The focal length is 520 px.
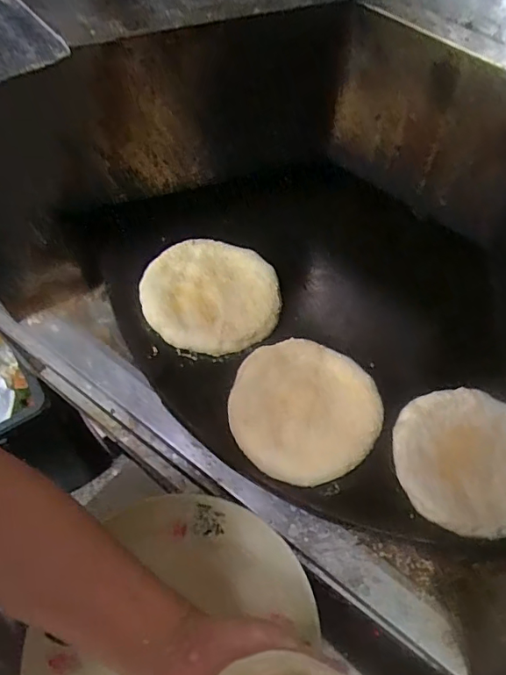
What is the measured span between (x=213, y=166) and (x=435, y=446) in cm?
37.8

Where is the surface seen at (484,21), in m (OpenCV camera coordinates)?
(0.416, -0.566, 0.937)

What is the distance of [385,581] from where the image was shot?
1.587 ft

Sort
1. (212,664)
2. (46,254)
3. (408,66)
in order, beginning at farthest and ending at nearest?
(46,254), (408,66), (212,664)

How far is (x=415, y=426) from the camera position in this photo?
49.7cm

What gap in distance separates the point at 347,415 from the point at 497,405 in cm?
15.2

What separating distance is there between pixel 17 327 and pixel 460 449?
0.523m

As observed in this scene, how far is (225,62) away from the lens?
18.50 inches

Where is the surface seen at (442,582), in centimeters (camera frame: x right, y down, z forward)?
(17.9, 23.1, 48.6)

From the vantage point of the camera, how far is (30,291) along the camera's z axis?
605 millimetres

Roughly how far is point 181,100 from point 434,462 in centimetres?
40.7

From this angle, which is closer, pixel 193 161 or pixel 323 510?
pixel 323 510

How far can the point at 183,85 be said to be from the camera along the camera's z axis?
1.546 feet

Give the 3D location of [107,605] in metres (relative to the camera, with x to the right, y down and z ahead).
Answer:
(-0.096, 0.177, 0.348)

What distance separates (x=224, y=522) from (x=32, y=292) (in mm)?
334

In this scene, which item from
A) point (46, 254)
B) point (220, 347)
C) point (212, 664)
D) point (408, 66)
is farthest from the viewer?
point (46, 254)

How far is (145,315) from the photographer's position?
56.0 centimetres

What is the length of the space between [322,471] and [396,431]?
0.084 meters

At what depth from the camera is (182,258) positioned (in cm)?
58.2

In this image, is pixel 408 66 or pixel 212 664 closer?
pixel 212 664

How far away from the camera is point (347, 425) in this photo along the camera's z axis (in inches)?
18.93

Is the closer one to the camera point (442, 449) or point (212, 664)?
point (212, 664)

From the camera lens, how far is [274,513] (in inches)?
20.60
